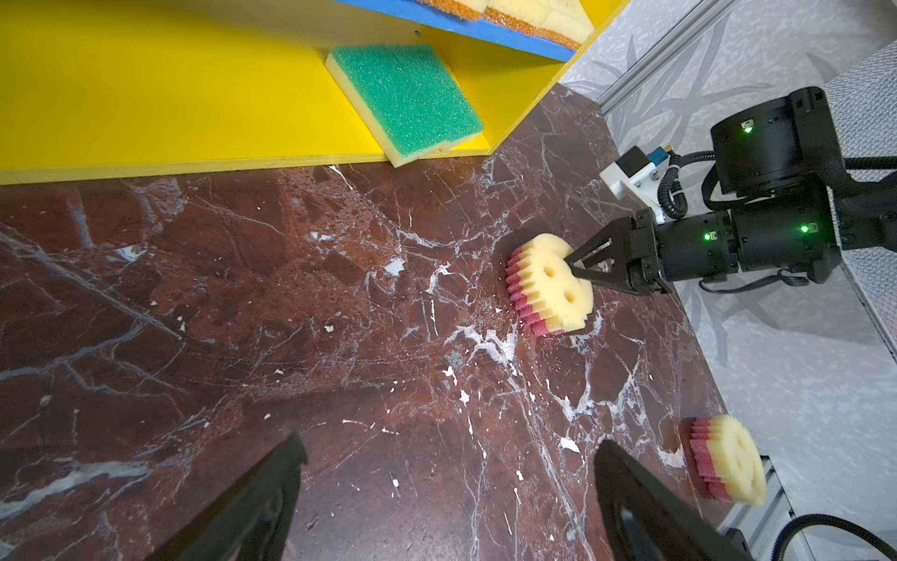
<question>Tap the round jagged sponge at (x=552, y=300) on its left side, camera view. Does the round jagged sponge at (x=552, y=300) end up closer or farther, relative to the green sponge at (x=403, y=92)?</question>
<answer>farther</answer>
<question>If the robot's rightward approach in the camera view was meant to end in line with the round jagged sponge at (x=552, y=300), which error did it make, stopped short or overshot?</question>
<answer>stopped short</answer>
